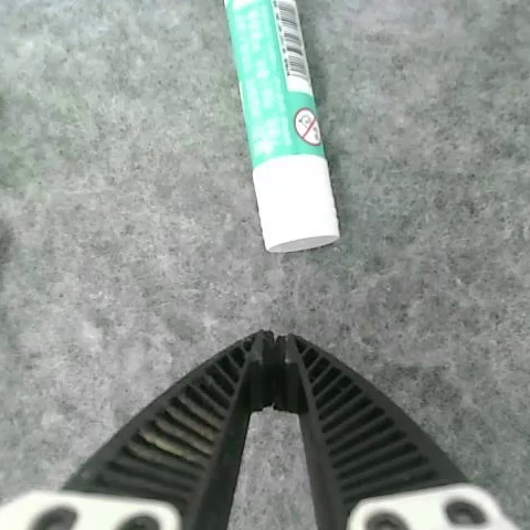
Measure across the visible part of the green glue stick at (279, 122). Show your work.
Physical span ≈ 1.9 cm
Endpoints: (246, 128), (317, 116)
Apparent span = √((317 - 246)² + (128 - 116)²) = 72 px
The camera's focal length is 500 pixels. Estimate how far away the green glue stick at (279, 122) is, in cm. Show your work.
Depth = focal length × physical span / apparent span = 500 × 1.9 / 72 = 13.2 cm
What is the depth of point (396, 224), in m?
0.141
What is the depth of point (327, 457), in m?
0.087
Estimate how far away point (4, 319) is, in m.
0.142
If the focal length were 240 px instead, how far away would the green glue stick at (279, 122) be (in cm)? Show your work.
Depth = focal length × physical span / apparent span = 240 × 1.9 / 72 = 6.3 cm
